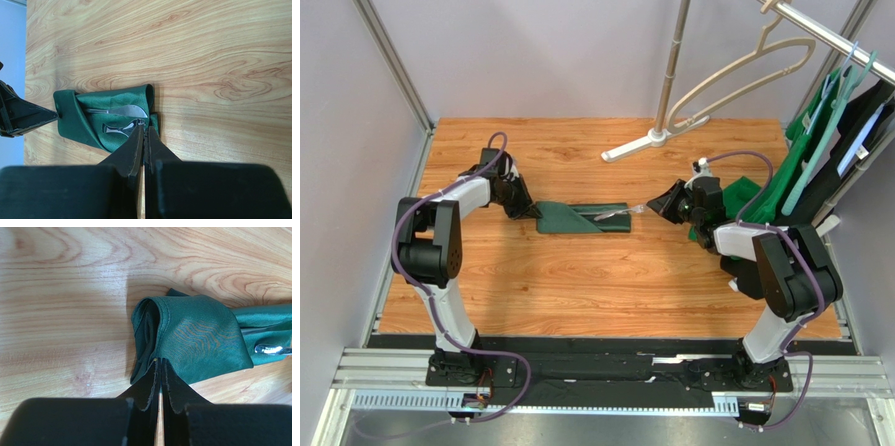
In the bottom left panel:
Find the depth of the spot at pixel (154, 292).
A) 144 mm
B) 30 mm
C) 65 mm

A) 144 mm

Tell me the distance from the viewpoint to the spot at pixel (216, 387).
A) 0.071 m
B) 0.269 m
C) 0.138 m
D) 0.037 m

B) 0.269 m

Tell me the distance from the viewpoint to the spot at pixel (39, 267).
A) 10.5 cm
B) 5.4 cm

A) 10.5 cm

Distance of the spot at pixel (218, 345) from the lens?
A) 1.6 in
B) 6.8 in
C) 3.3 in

B) 6.8 in

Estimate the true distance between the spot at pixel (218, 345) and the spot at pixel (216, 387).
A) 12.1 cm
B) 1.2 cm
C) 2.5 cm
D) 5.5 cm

A) 12.1 cm

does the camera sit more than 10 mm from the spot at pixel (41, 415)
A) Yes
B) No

A) Yes

